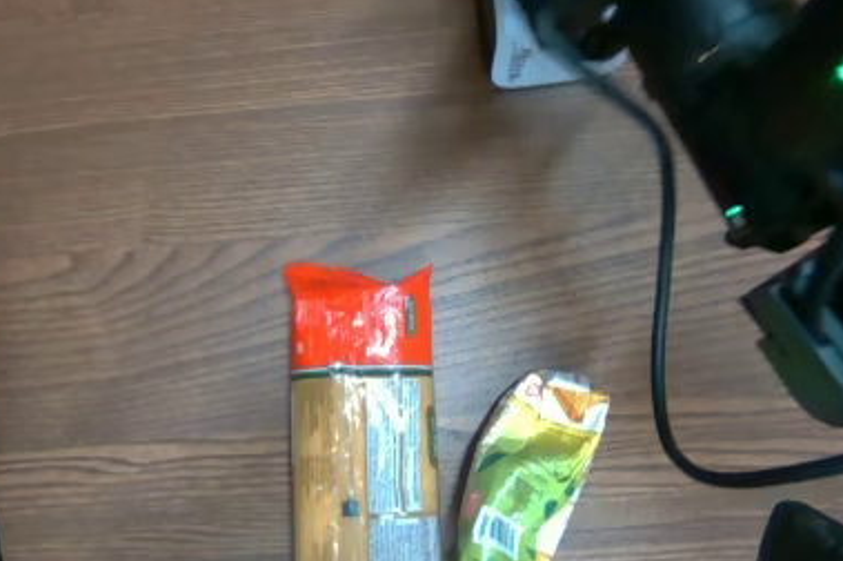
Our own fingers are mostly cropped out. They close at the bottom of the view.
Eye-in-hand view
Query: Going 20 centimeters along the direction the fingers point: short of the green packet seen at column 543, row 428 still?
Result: Yes.
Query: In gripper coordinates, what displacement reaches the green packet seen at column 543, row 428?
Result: Right 10.0 centimeters, down 17.8 centimeters, forward 25.9 centimeters.
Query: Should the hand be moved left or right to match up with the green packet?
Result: Right.
